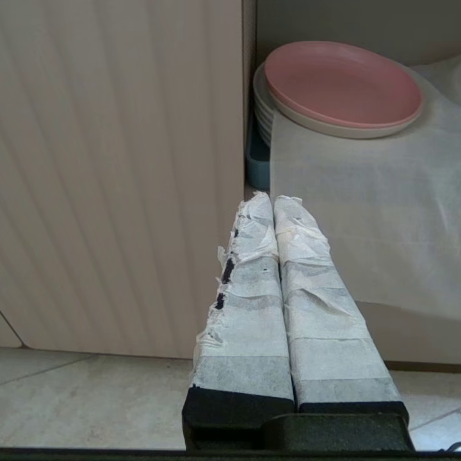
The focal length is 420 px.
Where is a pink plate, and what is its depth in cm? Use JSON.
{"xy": [343, 85], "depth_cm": 53.7}
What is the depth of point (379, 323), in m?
0.630
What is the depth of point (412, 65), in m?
0.699
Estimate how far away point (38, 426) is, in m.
0.676
